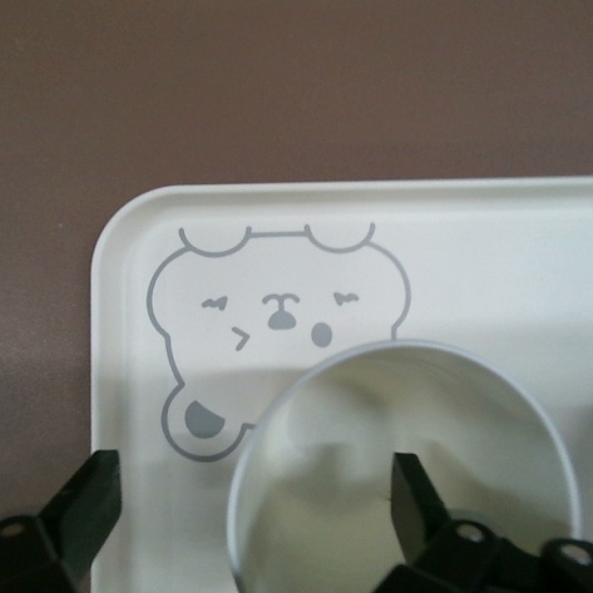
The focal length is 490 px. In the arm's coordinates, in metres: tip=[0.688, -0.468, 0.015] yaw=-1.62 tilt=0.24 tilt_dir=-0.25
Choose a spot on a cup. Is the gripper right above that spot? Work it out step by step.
Cup: pixel (310, 523)
Spot straight below the gripper: (254, 479)
Error right in the picture ≈ 0.020 m
Error up in the picture ≈ -0.018 m
Picture right, in the arm's axes = (cos(yaw), sin(yaw)) = (cos(-1.62), sin(-1.62)) = (-0.049, -0.999)
Picture up, in the arm's axes = (-sin(yaw), cos(yaw)) = (0.999, -0.049)
Move = error right × picture right + error up × picture up = 0.020 × (-0.049, -0.999) + (-0.018) × (0.999, -0.049) = (-0.019, -0.019) m
New position = tip + move = (0.688, -0.468) + (-0.019, -0.019) = (0.669, -0.487) m
Length of the move = √((-0.019)² + (-0.019)²) = 0.027 m
Lined up (within 0.02 m)? 0.027 ≥ 0.02, so no
